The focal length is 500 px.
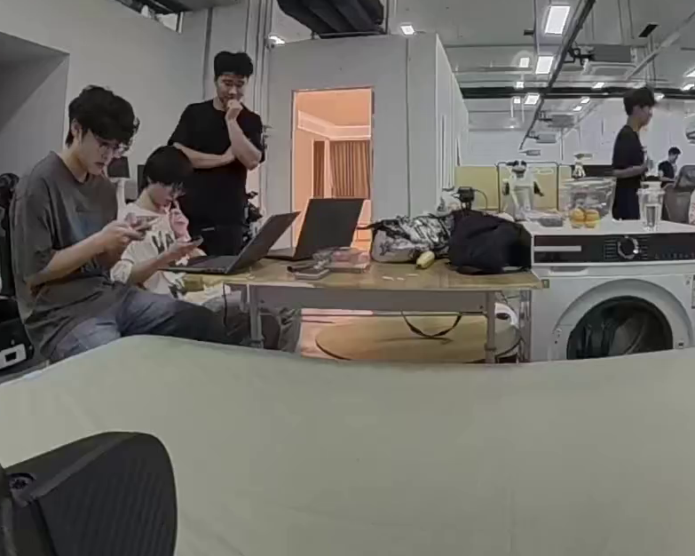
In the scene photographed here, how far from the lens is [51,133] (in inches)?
175.56

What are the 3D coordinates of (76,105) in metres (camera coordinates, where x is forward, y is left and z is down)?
(1.474, 0.916, -0.518)

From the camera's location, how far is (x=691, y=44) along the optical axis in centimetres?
668.2

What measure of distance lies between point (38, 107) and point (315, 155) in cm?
358.4

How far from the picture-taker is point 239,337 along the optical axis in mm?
1717

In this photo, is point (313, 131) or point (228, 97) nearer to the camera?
point (228, 97)

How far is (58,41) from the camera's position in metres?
4.174

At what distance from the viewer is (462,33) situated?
8102mm

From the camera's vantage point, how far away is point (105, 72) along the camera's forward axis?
15.834 ft

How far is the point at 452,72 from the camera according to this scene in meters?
7.277

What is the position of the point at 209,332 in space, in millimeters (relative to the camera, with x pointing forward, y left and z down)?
(1662, 458, 188)

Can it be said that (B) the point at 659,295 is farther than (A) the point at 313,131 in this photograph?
No

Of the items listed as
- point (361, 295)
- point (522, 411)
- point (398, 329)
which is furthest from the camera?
point (398, 329)

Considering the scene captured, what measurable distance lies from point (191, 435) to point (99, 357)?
49.9 cm

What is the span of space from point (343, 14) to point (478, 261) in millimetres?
5218

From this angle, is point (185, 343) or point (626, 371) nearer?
point (626, 371)

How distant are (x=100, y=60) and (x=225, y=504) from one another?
5.465 meters

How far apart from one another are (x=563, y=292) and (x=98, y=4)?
17.970 feet

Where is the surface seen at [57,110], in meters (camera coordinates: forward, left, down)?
(4.425, 2.980, -1.505)

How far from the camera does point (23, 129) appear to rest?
4.536 metres

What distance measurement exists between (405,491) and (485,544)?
0.149m

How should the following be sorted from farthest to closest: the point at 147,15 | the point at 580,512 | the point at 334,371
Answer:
the point at 147,15, the point at 334,371, the point at 580,512

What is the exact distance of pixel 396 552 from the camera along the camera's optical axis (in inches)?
20.20
